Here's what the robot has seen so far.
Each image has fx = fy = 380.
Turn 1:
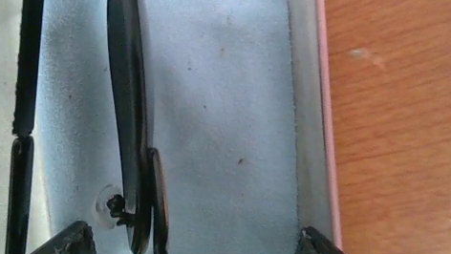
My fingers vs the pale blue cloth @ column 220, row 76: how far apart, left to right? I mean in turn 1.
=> Right 0.6 centimeters.
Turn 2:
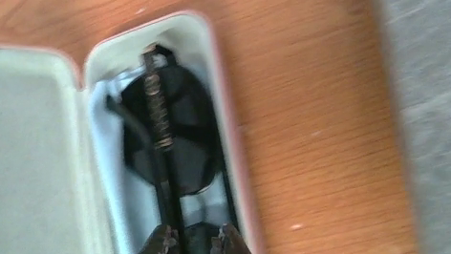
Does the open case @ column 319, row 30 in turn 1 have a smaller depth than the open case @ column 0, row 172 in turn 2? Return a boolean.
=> True
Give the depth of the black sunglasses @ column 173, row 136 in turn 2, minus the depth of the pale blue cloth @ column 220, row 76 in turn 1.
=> 6.0 centimeters.
